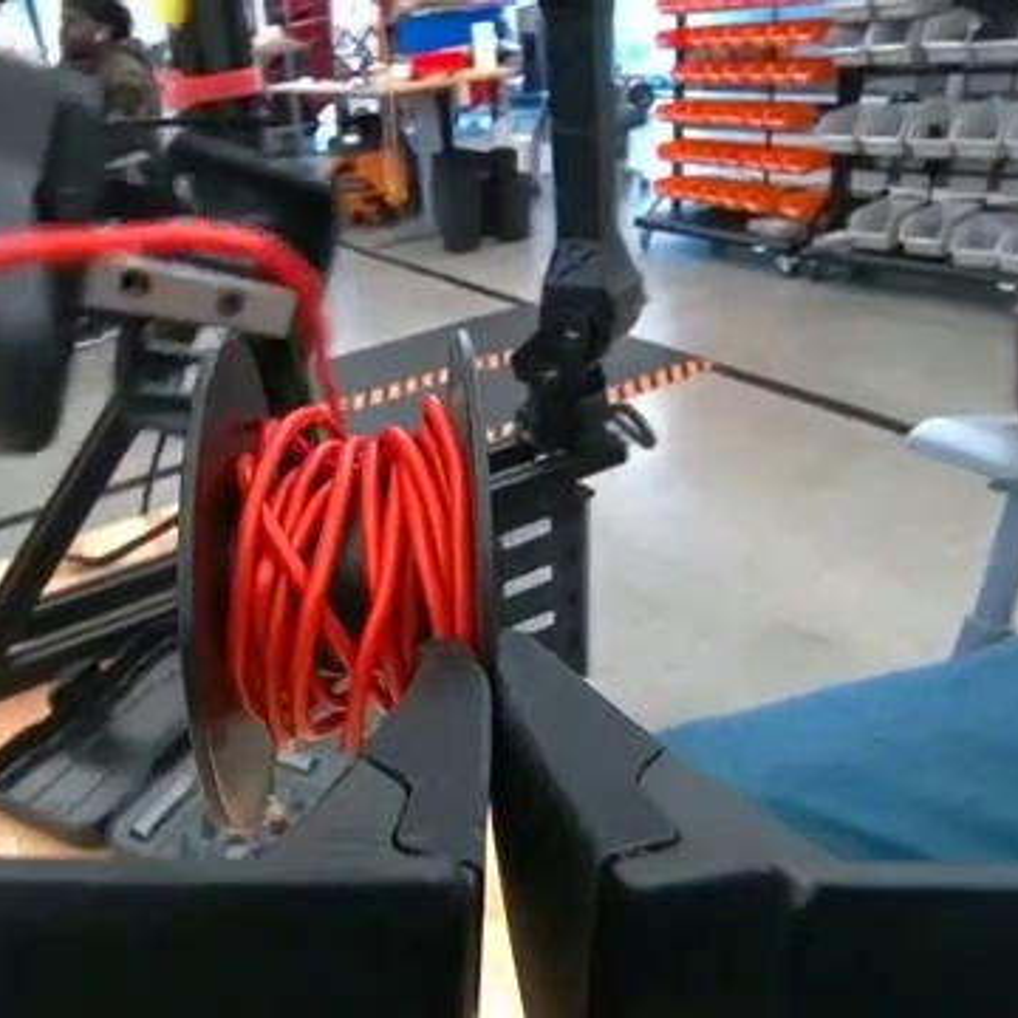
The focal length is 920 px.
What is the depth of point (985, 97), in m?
3.124
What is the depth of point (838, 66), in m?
3.464
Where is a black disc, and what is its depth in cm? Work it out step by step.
Position in the image: (233, 745)
Edges: (219, 349), (230, 827)
Size in the image = √((230 - 219)² + (827 - 349)²) = 478 px
True size ≈ 6.4 cm
Distance = focal length × true size / size in the image = 920 × 6.4 / 478 = 12.3 cm
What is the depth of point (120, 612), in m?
0.612
